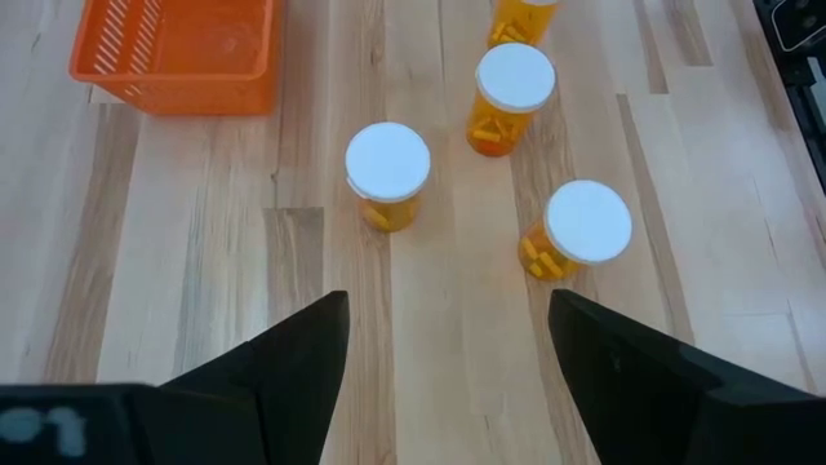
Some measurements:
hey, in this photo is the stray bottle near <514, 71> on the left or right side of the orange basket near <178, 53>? right
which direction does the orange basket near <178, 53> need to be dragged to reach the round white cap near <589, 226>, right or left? right
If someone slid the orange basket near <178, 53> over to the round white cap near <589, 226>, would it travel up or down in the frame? down
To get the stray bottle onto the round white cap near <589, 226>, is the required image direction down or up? down
